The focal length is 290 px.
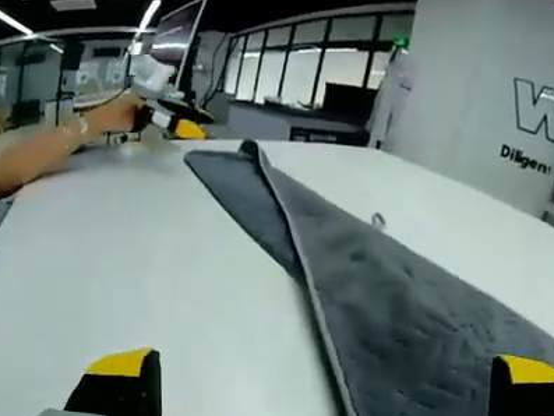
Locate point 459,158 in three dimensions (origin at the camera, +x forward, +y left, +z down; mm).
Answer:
(2261, -1619, -471)

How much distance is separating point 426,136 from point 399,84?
55.1cm

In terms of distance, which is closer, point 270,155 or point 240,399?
point 240,399

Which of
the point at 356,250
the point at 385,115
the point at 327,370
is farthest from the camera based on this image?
the point at 385,115

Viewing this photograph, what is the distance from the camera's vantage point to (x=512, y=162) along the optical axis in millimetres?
1884

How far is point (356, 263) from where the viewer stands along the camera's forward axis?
0.272 m

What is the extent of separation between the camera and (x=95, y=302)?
7.59 inches

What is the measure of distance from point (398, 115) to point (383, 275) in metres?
2.754

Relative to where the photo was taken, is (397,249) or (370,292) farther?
(397,249)

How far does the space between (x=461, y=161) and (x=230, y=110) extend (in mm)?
2384

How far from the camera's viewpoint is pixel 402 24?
10.002ft

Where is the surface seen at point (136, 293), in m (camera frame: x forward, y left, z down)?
(0.213, 0.116, 0.067)

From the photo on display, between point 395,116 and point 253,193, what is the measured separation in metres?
2.592

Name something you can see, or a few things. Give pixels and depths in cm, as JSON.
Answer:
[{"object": "bare table", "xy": [122, 281], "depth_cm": 22.3}, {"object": "towel", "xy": [415, 337], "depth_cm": 18.1}]

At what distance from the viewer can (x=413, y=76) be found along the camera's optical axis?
2.435 metres

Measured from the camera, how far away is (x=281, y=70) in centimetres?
508.9

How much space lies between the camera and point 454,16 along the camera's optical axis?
198.7cm

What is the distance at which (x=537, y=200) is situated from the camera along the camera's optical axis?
1.715 metres
